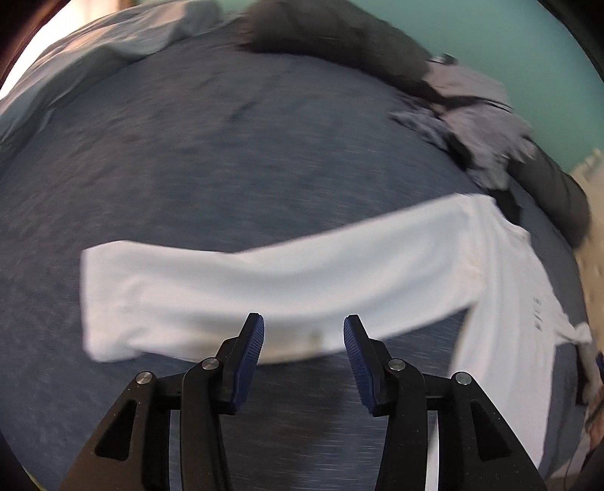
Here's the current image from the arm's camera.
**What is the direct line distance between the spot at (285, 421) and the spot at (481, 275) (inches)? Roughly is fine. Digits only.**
12

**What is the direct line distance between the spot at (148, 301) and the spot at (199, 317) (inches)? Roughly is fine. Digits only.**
2

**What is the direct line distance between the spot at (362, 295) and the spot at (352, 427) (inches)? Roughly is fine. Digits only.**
5

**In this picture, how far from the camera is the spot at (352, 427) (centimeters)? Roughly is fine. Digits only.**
16

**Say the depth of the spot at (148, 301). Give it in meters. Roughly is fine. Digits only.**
0.15

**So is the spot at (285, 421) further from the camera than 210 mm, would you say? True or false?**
false

